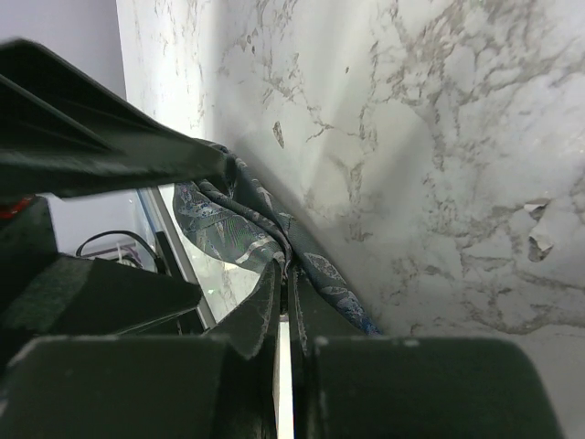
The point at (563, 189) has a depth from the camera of 2.5 in.
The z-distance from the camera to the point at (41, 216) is 6.6 in.
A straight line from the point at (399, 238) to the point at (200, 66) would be 6.5 in long.
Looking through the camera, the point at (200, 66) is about 8.2 in away.
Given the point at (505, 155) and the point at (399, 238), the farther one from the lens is the point at (399, 238).
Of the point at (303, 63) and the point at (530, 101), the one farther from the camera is the point at (303, 63).
